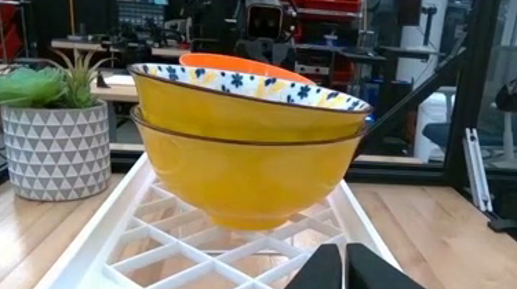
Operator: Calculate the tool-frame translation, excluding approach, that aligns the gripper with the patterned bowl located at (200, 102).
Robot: left 5.2 cm / up 2.8 cm
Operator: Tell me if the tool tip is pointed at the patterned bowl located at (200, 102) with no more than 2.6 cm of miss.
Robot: no
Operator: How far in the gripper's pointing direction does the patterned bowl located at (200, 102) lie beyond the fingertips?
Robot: approximately 8.2 cm
